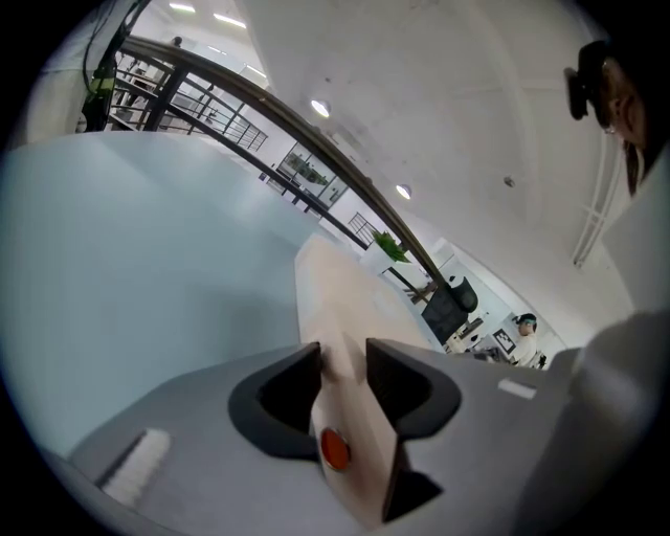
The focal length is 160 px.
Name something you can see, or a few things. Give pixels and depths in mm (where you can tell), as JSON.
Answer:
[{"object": "black office chair", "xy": [452, 304], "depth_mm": 1038}, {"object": "black railing", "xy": [241, 98]}]

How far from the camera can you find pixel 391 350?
0.089m

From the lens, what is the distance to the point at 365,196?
2.162ft

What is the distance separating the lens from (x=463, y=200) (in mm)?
3248

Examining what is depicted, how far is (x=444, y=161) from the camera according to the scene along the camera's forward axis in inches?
112.52

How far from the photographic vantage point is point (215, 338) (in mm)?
89

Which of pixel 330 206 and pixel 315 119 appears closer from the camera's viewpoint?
pixel 315 119

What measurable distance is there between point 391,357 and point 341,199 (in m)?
6.510

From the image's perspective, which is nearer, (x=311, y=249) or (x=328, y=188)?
(x=311, y=249)

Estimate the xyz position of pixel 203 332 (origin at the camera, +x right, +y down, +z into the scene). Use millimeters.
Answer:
(-95, 48, 86)

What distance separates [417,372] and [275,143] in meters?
6.929

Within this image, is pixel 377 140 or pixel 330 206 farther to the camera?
pixel 330 206

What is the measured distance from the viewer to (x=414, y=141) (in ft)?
9.950

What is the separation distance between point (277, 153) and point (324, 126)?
1.974 metres

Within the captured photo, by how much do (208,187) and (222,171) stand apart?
136mm

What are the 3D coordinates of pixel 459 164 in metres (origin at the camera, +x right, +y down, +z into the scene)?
(2.635, -2.191, 2.606)

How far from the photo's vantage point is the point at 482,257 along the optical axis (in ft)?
8.471

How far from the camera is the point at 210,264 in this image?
0.419 feet
